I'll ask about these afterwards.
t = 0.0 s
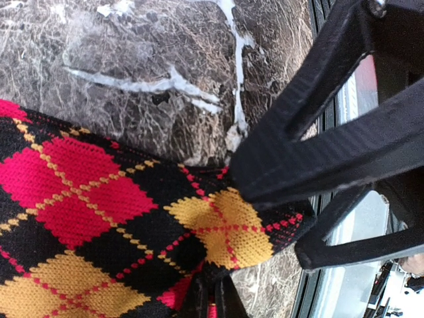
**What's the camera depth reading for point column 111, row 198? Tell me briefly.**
It's roughly 2.7 inches from the lens.

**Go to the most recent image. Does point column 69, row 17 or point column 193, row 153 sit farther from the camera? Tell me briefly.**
Point column 193, row 153 lies farther out.

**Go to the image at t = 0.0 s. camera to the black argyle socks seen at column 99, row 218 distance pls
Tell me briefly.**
The depth is 2.6 inches.

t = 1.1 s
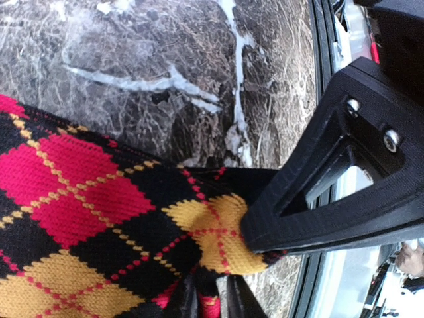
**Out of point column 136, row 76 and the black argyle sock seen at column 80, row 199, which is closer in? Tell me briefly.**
The black argyle sock seen at column 80, row 199, it seems.

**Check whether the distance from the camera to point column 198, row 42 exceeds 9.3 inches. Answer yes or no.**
no

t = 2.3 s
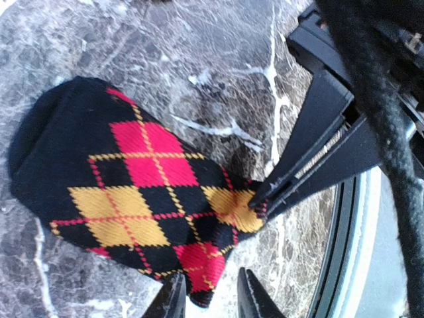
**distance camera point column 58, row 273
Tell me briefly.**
Around 3.9 inches.

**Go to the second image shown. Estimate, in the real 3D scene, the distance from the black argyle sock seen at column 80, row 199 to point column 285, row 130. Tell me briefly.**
Roughly 5.1 inches.

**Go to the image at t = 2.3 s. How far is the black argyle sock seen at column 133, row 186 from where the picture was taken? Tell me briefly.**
Roughly 4.5 inches from the viewpoint.

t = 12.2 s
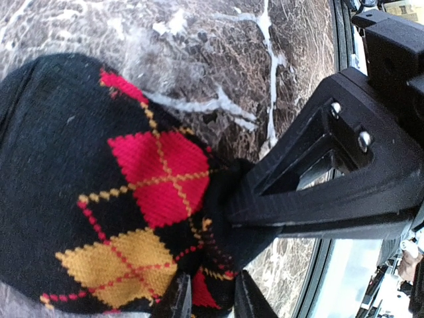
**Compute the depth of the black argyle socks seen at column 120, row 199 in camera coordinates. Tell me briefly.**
The depth is 2.7 inches.

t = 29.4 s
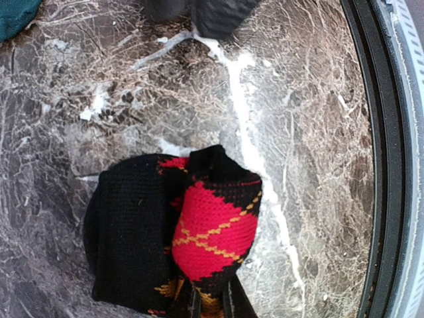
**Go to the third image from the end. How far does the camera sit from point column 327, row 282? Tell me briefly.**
I'd estimate 7.7 inches.

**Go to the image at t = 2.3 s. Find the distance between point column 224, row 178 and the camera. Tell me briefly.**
Around 5.4 inches.

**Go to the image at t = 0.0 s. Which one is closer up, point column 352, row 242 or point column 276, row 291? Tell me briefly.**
Point column 352, row 242 is nearer.

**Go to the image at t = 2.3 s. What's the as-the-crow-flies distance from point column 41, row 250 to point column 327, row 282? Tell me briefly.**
That's roughly 10.1 inches.

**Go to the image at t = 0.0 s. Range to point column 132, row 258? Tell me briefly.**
It's roughly 2.8 inches from the lens.

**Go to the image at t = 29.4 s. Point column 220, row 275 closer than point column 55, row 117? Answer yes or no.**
yes

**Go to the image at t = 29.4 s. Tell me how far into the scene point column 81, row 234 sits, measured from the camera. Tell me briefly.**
Its depth is about 3.9 inches.

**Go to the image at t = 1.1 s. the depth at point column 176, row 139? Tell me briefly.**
Depth: 3.8 inches.

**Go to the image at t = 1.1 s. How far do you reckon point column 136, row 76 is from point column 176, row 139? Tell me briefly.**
That's roughly 1.2 inches.

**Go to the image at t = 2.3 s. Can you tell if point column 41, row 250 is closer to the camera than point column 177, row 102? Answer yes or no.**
yes

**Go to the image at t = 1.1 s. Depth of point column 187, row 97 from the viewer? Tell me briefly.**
About 3.9 inches from the camera.

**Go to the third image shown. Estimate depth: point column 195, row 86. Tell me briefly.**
Estimated at 5.9 inches.

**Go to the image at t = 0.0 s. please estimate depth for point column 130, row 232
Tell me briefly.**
Somewhere near 2.8 inches.

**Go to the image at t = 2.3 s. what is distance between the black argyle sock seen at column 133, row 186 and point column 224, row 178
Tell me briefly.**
My estimate is 2.1 inches.

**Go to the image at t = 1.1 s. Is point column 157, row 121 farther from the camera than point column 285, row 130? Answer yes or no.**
no

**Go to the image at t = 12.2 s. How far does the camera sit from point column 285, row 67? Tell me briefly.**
I'd say 5.5 inches.

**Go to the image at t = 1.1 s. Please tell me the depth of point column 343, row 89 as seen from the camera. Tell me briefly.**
Looks like 2.9 inches.

